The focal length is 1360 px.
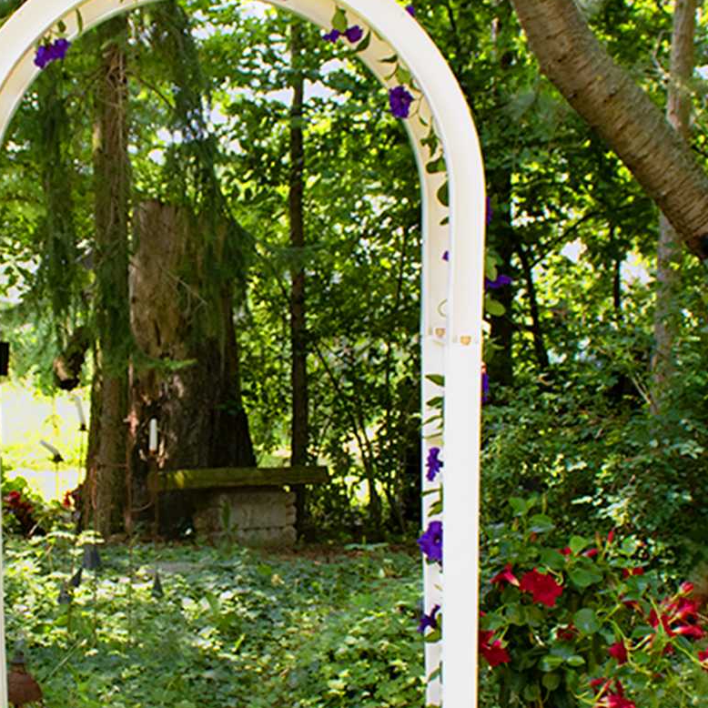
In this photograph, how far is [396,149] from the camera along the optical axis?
973cm

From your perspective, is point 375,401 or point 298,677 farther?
point 375,401

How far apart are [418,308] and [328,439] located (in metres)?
1.13

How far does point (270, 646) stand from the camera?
5664mm

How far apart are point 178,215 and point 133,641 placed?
12.9 ft

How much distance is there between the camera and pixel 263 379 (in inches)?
409

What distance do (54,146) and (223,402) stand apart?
250cm

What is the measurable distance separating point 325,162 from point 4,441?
17.3 feet

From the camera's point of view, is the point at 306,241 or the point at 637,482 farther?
the point at 306,241

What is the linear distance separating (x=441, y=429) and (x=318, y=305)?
6899mm

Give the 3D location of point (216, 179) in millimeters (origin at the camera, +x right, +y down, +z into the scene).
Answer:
(-790, -985, 7818)

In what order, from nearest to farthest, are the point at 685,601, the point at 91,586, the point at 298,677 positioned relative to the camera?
the point at 685,601
the point at 298,677
the point at 91,586

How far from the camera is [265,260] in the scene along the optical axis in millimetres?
8482

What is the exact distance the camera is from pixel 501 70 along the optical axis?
369 inches

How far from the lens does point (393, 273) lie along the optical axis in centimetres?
990

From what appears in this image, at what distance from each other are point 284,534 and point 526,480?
274cm

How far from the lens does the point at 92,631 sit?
5.42m

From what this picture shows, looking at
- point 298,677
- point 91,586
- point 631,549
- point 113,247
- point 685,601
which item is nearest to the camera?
point 685,601

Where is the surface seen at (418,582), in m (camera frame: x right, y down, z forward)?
(0.29, 1.05, 6.21)

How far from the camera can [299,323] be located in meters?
9.61

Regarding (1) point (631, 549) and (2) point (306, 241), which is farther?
(2) point (306, 241)

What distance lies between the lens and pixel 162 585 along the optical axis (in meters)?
6.41

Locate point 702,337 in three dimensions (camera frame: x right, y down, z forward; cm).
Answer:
(127, -5, 518)
